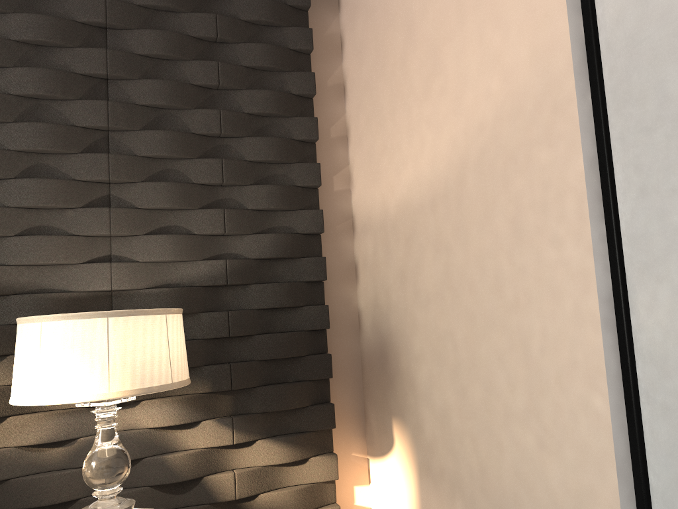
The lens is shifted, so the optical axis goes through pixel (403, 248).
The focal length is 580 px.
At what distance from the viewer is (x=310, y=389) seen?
7.69 feet

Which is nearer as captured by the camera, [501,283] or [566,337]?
[566,337]

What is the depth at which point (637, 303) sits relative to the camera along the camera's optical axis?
118 centimetres

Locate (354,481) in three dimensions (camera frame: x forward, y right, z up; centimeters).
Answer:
(245, -20, -98)

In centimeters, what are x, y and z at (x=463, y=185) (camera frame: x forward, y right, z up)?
(170, 18, 18)

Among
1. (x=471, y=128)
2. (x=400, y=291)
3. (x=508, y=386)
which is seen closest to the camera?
(x=508, y=386)

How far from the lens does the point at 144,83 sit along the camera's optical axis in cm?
221

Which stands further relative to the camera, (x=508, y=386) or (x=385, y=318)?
(x=385, y=318)

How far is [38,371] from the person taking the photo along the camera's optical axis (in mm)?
1488

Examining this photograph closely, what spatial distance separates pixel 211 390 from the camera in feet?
7.14

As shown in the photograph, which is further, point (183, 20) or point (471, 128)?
point (183, 20)

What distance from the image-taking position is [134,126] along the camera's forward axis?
2181mm

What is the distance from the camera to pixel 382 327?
7.52 feet

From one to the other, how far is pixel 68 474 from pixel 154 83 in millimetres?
1420

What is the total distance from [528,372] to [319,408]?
1.16 m

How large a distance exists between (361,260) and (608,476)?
1.49 m

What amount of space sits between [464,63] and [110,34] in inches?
56.1

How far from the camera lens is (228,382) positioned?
2195 mm

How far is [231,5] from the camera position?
7.93ft

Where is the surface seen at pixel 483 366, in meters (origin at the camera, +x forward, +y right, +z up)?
(1.62, 0.22, -0.33)

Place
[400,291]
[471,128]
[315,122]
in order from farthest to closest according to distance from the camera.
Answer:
[315,122] > [400,291] > [471,128]

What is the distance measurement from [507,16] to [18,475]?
207 cm

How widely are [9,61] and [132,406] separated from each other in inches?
50.6
